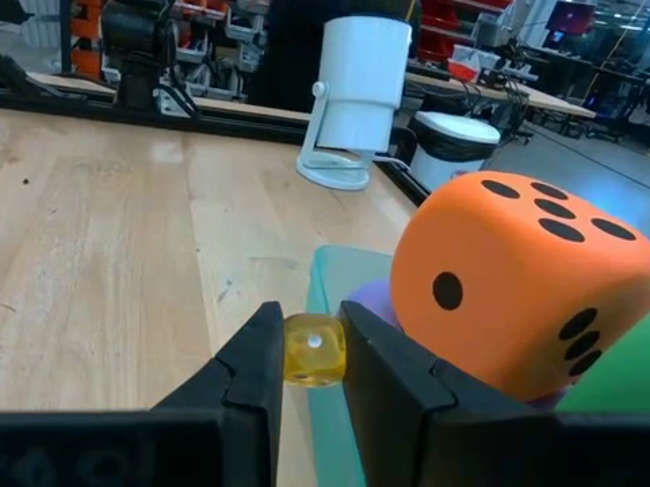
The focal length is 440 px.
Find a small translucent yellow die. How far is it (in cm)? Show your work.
Pixel: (313, 330)
Edge pixels: (314, 314), (314, 386)
Span in the image = 386 - 314 = 72 px
Actual span: about 1.6 cm
Depth = focal length * actual span / span in the image = 440 * 1.6 / 72 = 9.8 cm
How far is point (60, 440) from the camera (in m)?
0.034
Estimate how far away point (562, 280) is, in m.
0.156
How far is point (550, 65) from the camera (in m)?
4.343
